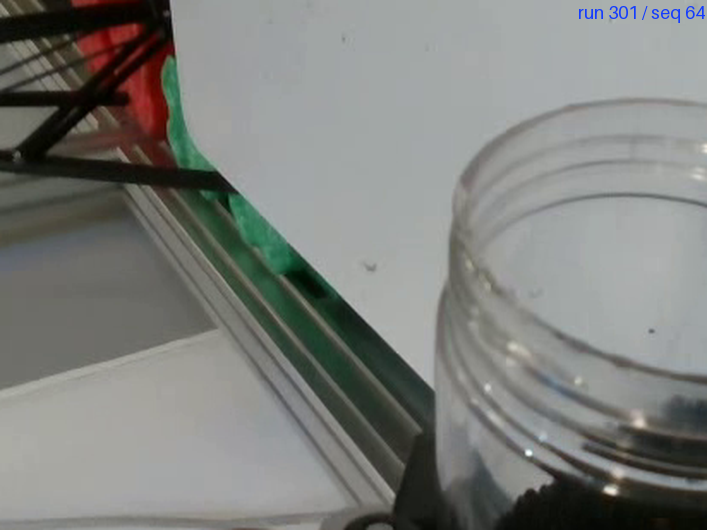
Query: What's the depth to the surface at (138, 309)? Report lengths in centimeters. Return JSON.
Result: {"result_cm": 98.0}
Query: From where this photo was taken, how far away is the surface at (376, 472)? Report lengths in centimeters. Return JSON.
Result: {"result_cm": 67.2}
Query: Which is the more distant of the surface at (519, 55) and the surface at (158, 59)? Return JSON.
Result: {"result": "surface at (158, 59)"}
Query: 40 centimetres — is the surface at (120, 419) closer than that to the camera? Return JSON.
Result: {"result": false}
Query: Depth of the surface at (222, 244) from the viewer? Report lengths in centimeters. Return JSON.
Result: {"result_cm": 94.0}
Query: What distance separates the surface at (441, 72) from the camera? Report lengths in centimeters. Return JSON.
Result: {"result_cm": 45.9}
